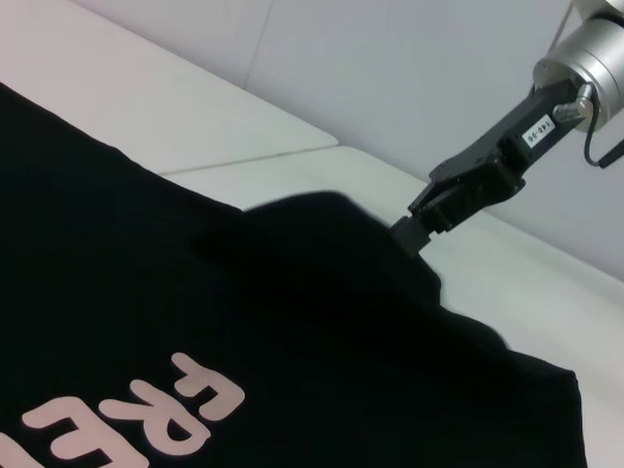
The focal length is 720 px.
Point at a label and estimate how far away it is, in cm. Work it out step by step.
Location: (539, 131)
Edges: (527, 142), (551, 120)
Span in pixels = sqrt((551 - 527)^2 + (142 - 120)^2) = 33 px
Actual span: about 2.3 cm
Depth = focal length * actual span / span in pixels = 720 * 2.3 / 33 = 50.2 cm
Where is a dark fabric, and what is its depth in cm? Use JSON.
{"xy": [117, 270], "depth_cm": 44.8}
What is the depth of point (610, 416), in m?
0.52
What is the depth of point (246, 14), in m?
0.99
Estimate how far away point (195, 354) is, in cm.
39.9
